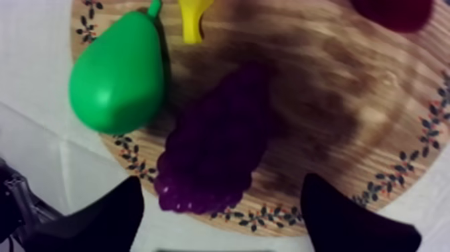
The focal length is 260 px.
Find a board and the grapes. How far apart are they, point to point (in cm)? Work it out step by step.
Board: pixel (334, 87), depth ≈ 16.0 cm
Grapes: pixel (214, 144), depth ≈ 14.5 cm
Offset across the image ≈ 8.4 cm
Depth offset = 16.0 − 14.5 = 1.5 cm
Distance = √(offset across the image² + depth offset²) = √(8.4² + 1.5²) = 8.5 cm
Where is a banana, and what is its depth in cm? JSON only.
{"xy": [190, 17], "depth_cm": 14.9}
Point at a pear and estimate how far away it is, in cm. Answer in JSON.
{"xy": [117, 73], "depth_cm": 13.7}
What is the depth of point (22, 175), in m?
0.302
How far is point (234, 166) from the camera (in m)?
0.150
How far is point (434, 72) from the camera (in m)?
0.132
